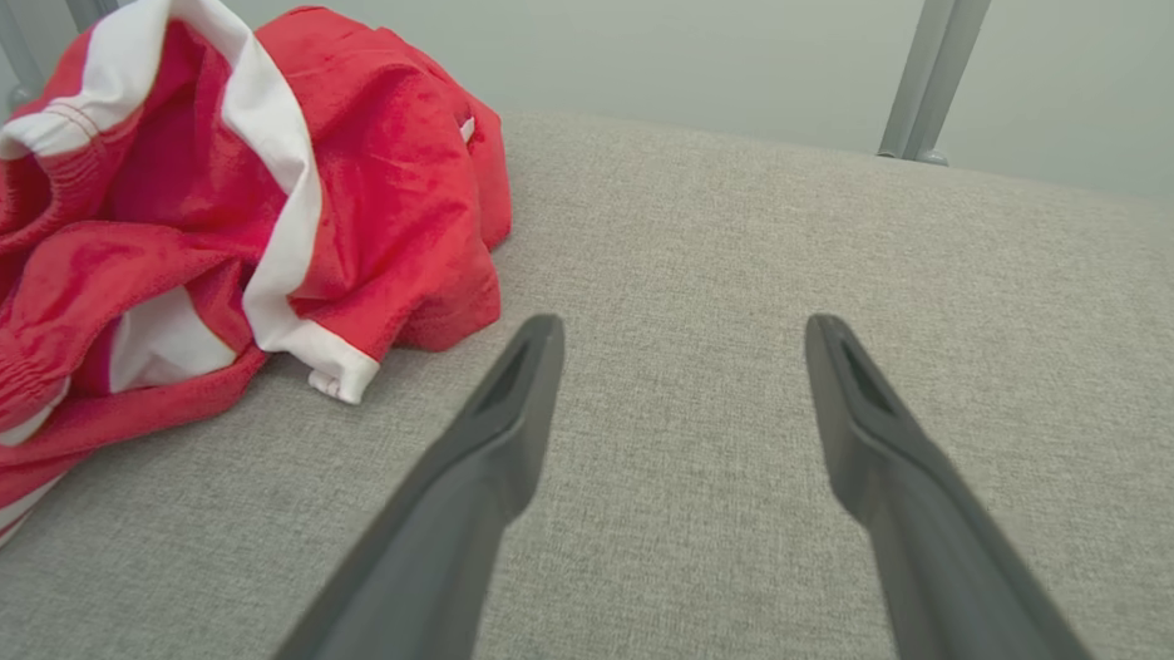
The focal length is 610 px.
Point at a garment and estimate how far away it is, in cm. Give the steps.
Pixel: (178, 207)
Edge pixels: (55, 71), (206, 417)
Size in the image = sqrt((206 - 55)^2 + (417 - 71)^2) = 378 px
Physical size: about 12.0 cm
Distance from the camera = focal length * physical size / size in the image = 610 * 12.0 / 378 = 19.4 cm
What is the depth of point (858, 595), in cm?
18.2
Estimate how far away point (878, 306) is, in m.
0.279
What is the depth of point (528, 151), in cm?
38.1
